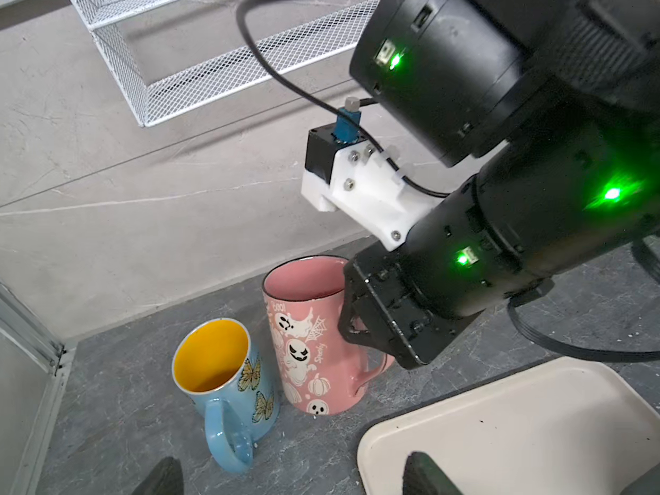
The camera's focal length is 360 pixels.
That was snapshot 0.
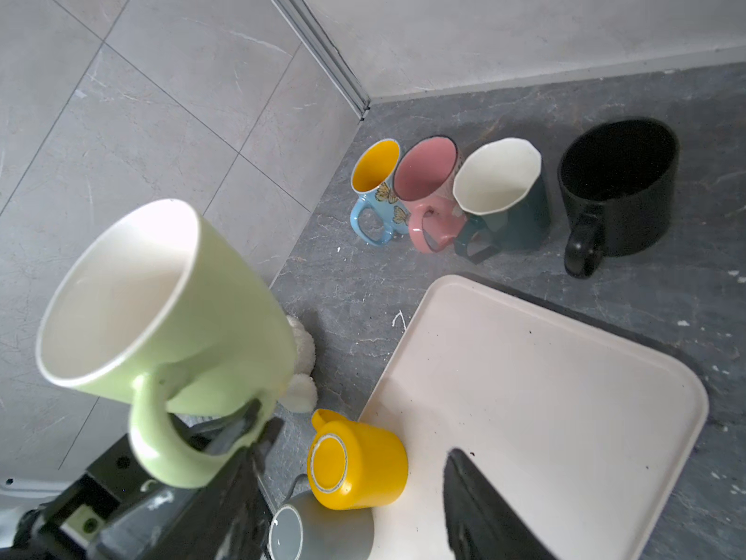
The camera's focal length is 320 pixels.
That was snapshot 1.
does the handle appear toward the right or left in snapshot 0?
left
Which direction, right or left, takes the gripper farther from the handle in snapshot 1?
left
